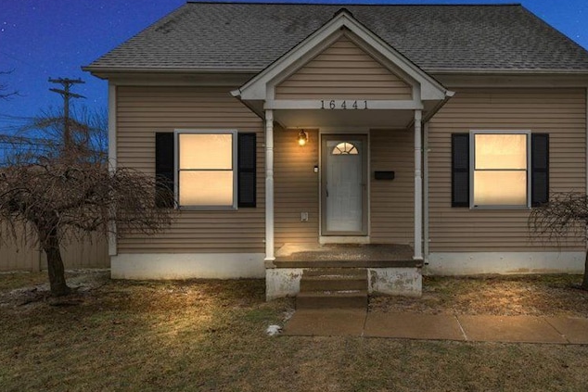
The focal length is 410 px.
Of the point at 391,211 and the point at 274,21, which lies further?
the point at 274,21

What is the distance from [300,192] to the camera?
8483 mm

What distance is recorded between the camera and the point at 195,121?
8746 millimetres

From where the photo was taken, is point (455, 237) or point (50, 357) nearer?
point (50, 357)

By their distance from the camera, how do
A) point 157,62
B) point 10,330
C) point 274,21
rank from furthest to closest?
point 274,21, point 157,62, point 10,330

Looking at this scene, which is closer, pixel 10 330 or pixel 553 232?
pixel 10 330

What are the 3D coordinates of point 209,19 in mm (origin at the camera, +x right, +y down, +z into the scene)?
(-1966, -4315, 10563)

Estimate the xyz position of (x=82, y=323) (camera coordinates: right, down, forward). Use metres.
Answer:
(-2.75, 1.71, 6.06)

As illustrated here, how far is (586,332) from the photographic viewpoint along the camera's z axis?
14.3 feet

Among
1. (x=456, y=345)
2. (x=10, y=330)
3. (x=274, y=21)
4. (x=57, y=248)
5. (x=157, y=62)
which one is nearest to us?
(x=456, y=345)

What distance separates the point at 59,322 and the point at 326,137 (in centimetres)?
530

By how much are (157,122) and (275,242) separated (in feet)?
11.0

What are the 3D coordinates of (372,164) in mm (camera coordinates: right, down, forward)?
(1643, -656, 8249)

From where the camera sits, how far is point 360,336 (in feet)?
15.4

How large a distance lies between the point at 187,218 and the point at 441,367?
6.24 metres

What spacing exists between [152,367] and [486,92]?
24.3ft

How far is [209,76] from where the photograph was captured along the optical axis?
851 centimetres

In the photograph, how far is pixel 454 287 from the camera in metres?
6.87

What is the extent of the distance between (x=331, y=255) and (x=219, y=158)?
329cm

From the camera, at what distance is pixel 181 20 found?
10502 millimetres

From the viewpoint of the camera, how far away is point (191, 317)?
6.05 m

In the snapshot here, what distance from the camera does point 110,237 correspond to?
353 inches

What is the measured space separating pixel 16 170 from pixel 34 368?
118 inches
